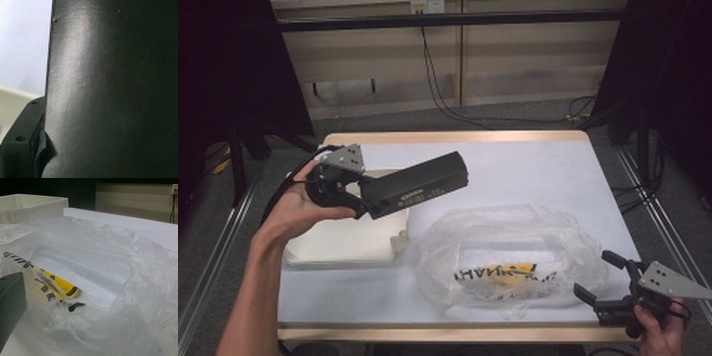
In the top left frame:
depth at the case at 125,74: 92 mm
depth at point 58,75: 93 mm
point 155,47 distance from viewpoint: 95 mm
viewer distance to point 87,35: 101 mm
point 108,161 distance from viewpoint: 81 mm
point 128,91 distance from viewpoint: 89 mm
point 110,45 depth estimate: 97 mm
